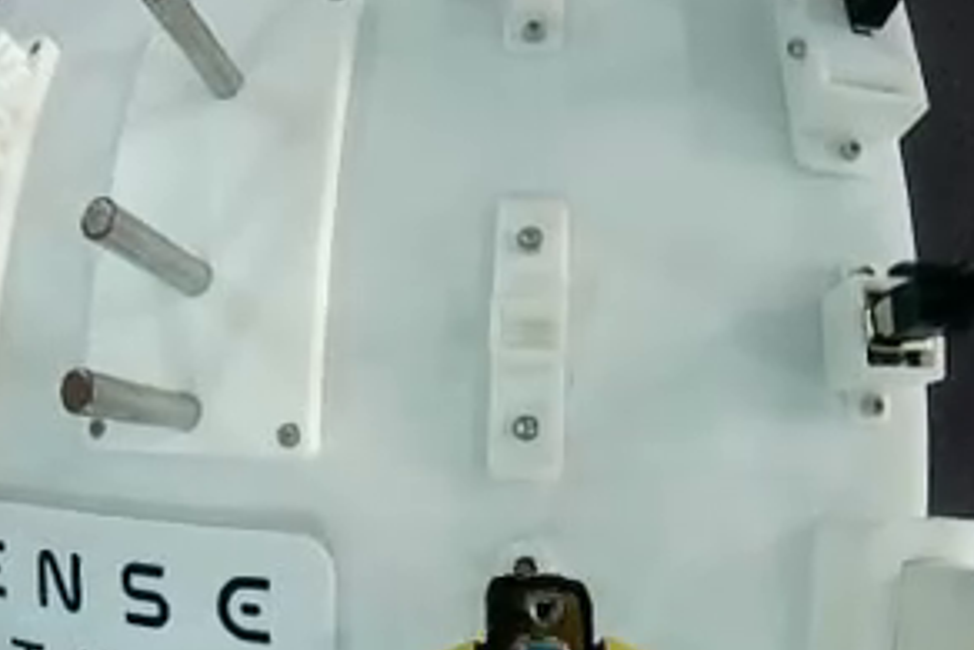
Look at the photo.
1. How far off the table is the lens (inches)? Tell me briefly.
The camera is at 6.1 in.
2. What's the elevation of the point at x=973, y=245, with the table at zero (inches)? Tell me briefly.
It's 0.0 in up.
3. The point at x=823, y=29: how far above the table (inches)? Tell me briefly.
Its height is 1.1 in.
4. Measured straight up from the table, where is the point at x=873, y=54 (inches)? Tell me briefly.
It's 1.1 in up.
